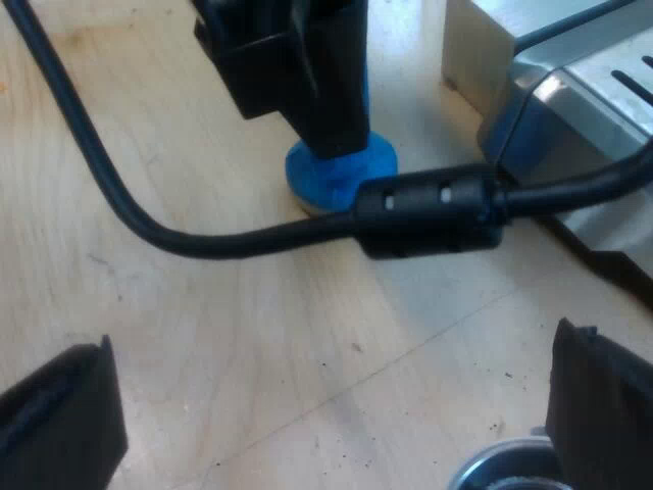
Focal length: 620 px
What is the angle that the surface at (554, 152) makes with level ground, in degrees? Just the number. 78
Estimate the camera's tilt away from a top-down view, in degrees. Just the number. 37
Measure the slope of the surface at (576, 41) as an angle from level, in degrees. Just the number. 13
